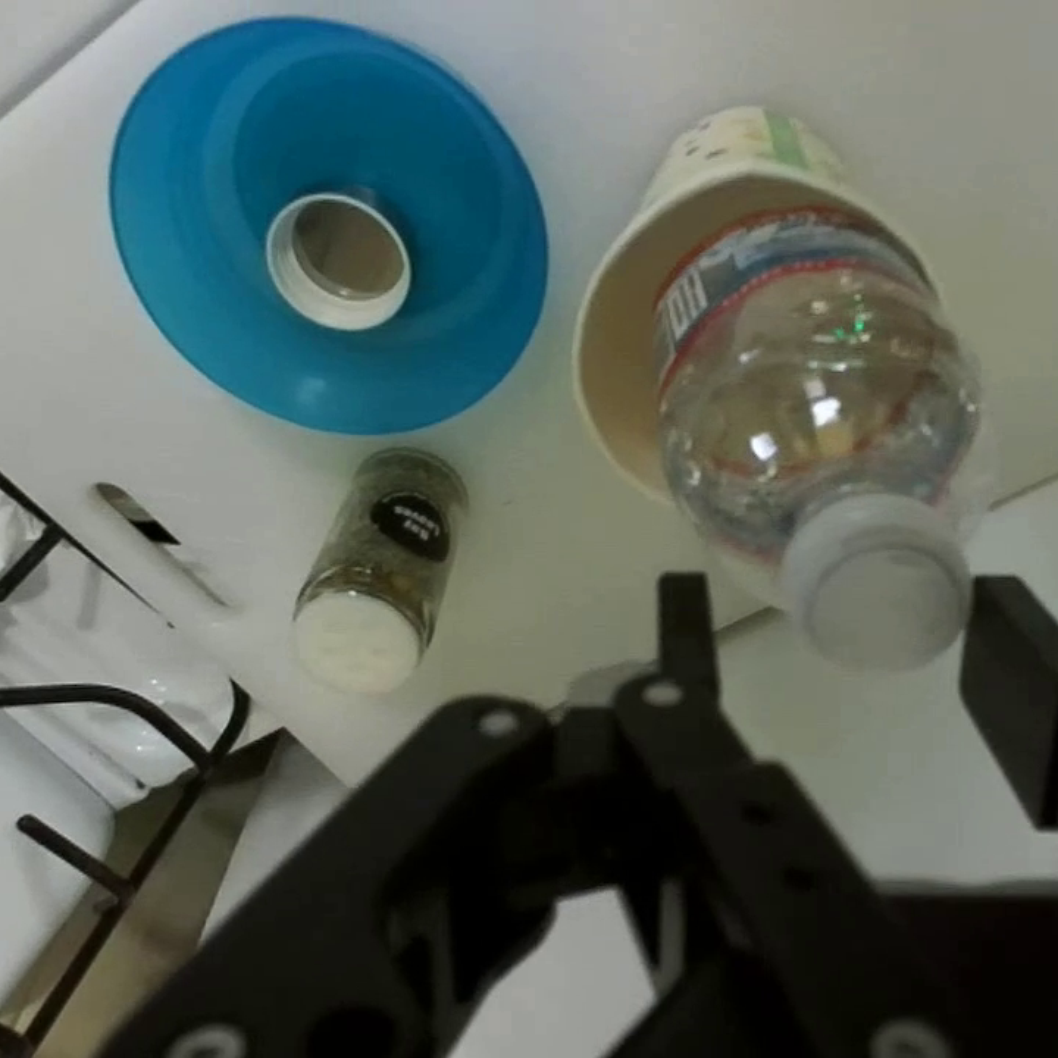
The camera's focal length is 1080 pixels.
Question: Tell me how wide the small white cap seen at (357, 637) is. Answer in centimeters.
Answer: approximately 3.8cm

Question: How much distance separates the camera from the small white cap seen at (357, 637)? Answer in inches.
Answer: approximately 13.0in

